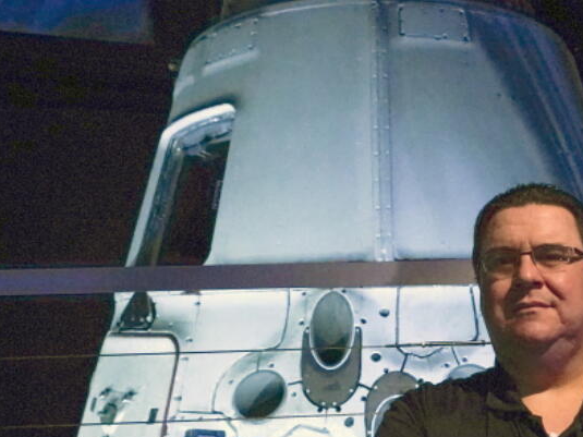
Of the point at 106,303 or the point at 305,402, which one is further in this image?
the point at 106,303

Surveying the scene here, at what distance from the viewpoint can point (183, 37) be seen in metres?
7.07

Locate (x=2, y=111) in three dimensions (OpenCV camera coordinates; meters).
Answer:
(-2.57, -0.95, 7.58)

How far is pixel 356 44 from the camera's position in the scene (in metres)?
3.07

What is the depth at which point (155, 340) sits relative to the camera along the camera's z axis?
2.98 m

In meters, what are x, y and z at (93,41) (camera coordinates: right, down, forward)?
(-1.61, -1.46, 6.87)

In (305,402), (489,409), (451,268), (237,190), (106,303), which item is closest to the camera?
(489,409)

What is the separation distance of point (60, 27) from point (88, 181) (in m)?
1.43

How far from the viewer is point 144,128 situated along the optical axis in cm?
767

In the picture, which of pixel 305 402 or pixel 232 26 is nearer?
pixel 305 402

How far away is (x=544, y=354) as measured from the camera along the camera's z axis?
4.08 feet

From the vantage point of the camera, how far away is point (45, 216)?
7.51 meters

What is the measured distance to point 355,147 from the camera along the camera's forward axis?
286 cm

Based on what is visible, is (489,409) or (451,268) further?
(451,268)

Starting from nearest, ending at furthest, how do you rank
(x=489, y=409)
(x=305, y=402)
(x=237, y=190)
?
(x=489, y=409)
(x=305, y=402)
(x=237, y=190)

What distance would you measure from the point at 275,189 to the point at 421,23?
93 centimetres

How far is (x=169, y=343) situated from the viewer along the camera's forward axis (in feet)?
9.62

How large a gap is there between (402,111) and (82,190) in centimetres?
517

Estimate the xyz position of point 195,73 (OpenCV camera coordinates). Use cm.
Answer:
(-41, -64, 360)

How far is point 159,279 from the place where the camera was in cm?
159

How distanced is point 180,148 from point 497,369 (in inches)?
107

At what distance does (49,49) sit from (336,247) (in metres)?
4.97

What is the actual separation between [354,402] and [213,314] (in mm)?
667
